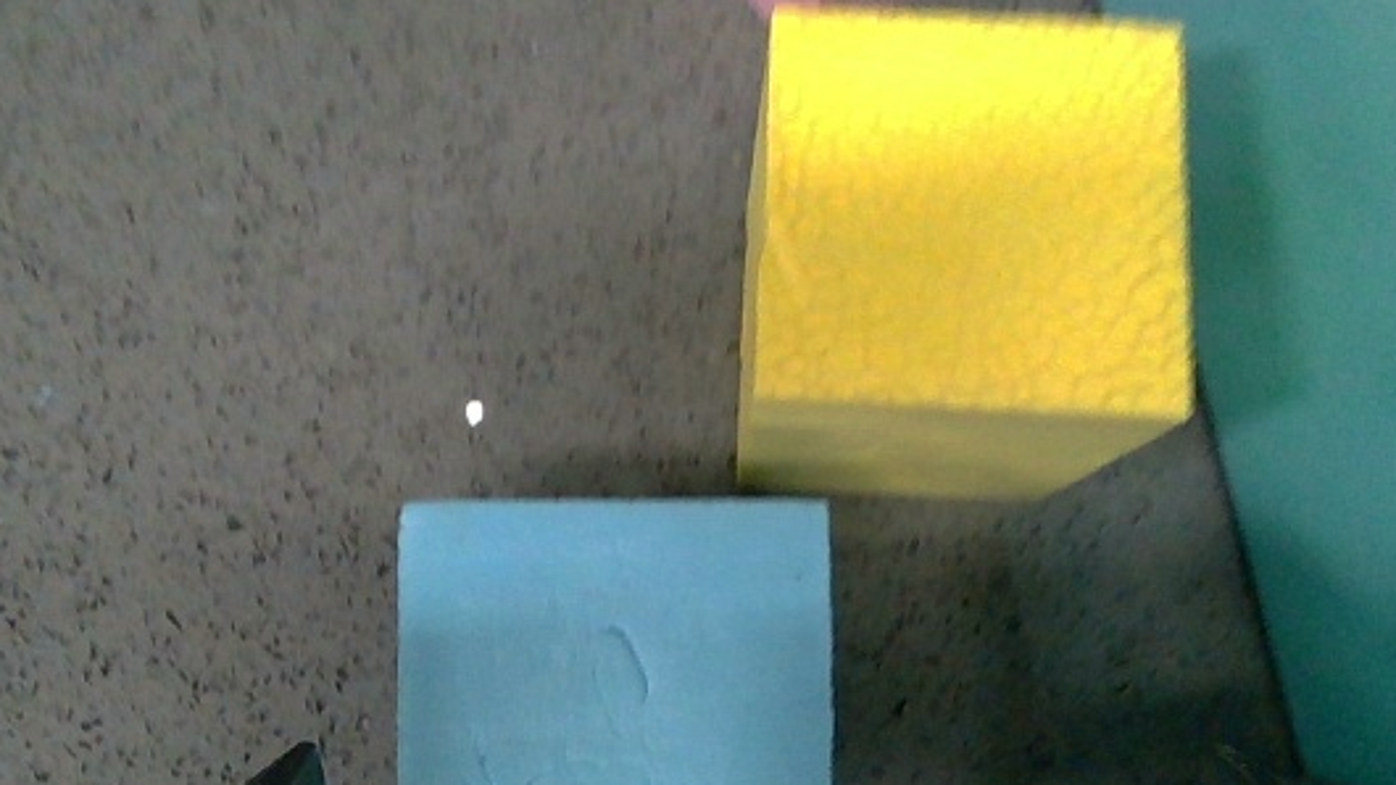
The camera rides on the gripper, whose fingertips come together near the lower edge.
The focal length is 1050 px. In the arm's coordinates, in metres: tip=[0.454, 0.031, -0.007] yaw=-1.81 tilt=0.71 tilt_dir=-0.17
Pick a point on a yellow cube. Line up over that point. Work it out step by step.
Yellow cube: at (965, 248)
Spot straight below the gripper: (727, 762)
Offset right in the image ≈ 0.030 m
Offset up in the image ≈ 0.065 m
Image right, in the arm's axes = (cos(yaw), sin(yaw)) = (cos(-1.81), sin(-1.81)) = (-0.237, -0.972)
Image up, in the arm's axes = (-sin(yaw), cos(yaw)) = (0.972, -0.237)
Move = offset right · image right + offset up · image up = 0.030 · (-0.237, -0.972) + 0.065 · (0.972, -0.237) = (0.056, -0.045) m
Target = tip + move = (0.454, 0.031) + (0.056, -0.045) = (0.510, -0.014) m
Distance to move = √(0.056² + (-0.045)²) = 0.072 m
Lined up already (within 0.02 m)? 0.072 ≥ 0.02, so no
